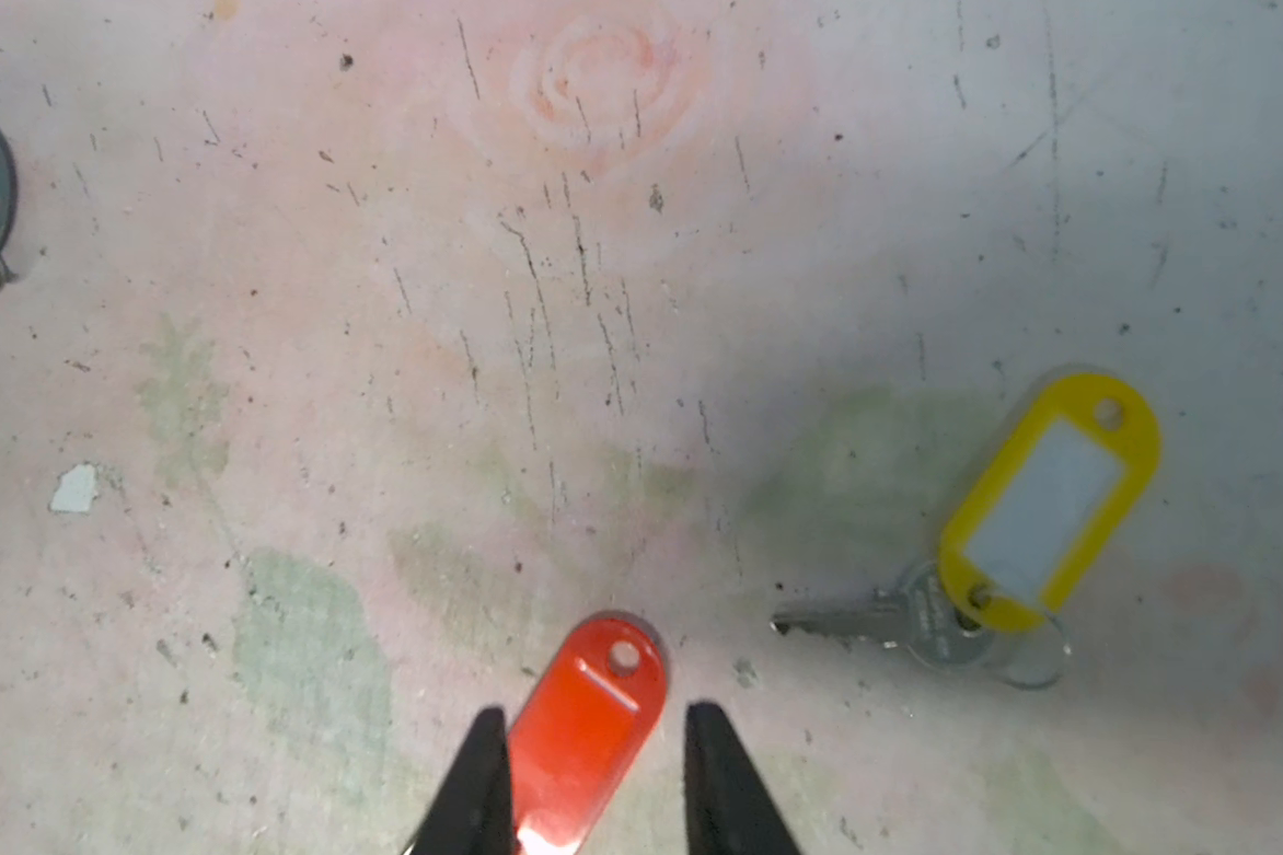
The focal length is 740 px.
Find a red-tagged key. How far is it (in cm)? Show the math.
Pixel: (597, 704)
Endpoints: (520, 713), (624, 776)
Size in the image = √((624 - 520)² + (776 - 713)²) = 122 px
Physical size ≈ 2.3 cm
Depth = focal length · physical size / size in the image = 740 · 2.3 / 122 = 14.0 cm
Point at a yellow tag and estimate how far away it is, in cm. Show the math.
Pixel: (1071, 471)
Endpoints: (969, 616), (1128, 386)
Size in the image = √((1128 - 969)² + (616 - 386)²) = 280 px
Physical size ≈ 4.9 cm
Depth = focal length · physical size / size in the image = 740 · 4.9 / 280 = 13.0 cm
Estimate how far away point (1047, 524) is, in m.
0.136
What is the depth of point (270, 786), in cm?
15.2
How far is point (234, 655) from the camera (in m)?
0.155
